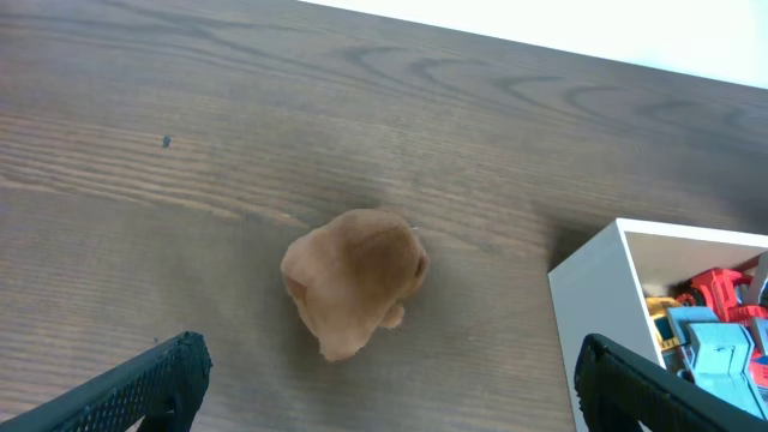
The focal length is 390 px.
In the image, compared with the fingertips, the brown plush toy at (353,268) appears higher.
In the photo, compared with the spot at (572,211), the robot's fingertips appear lower.
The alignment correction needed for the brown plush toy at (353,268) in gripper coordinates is 0.8in left and 2.8in down.
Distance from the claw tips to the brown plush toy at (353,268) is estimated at 6.3in.
